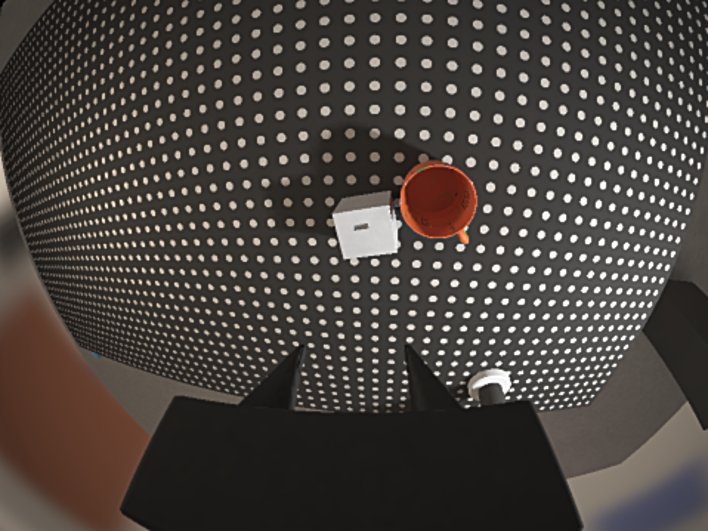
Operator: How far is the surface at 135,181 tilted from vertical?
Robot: about 90°
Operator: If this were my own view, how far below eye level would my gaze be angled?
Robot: about 59°
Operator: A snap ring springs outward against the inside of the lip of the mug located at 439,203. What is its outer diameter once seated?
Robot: about 8.1 centimeters
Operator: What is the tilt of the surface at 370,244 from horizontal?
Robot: about 0°
